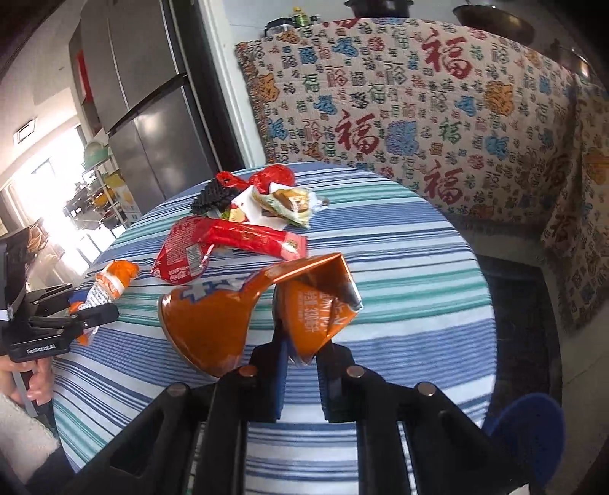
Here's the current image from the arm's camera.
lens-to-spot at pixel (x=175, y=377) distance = 17.8 cm
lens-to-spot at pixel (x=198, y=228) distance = 24.9 cm
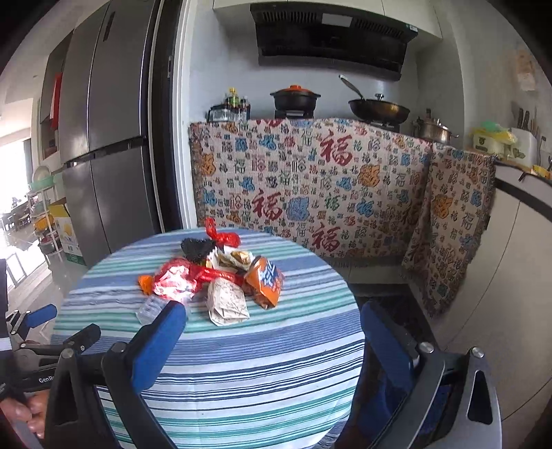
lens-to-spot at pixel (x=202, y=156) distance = 74.5 cm
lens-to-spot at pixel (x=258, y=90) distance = 107.7 cm
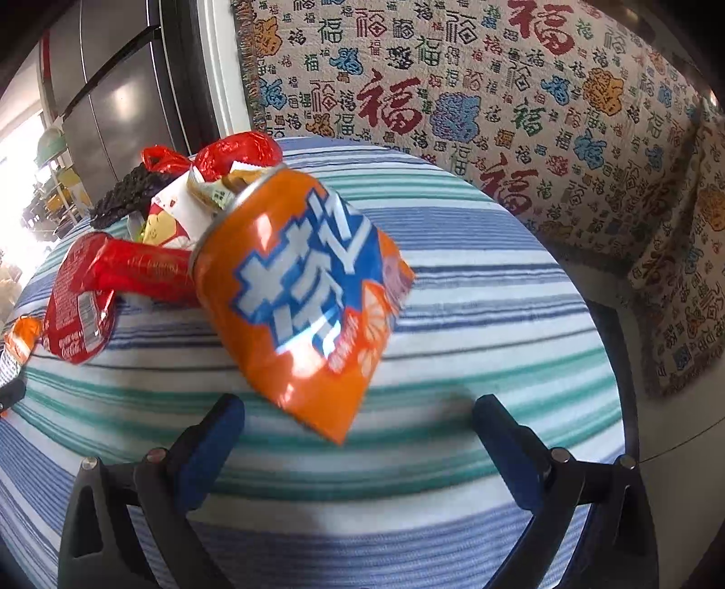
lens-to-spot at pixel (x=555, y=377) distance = 11.8 cm
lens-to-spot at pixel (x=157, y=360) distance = 12.5 cm
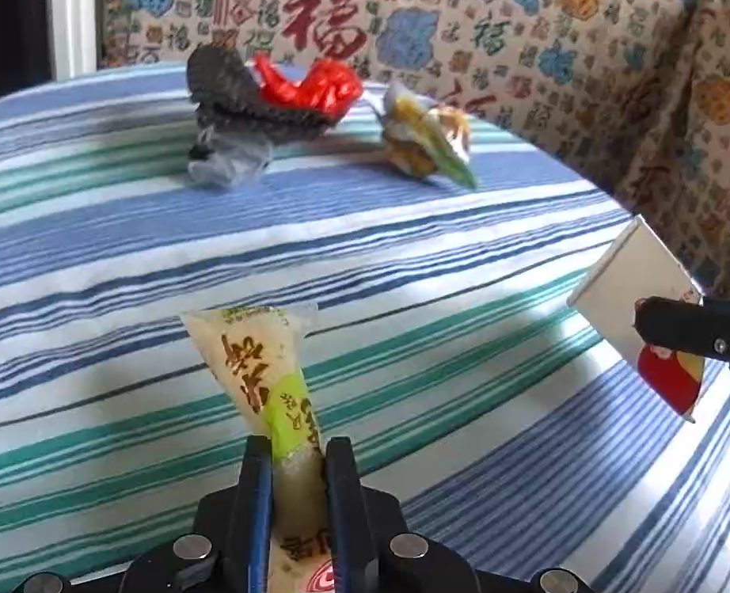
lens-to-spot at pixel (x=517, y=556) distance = 14.7 cm
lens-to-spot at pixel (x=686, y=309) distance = 15.6 cm
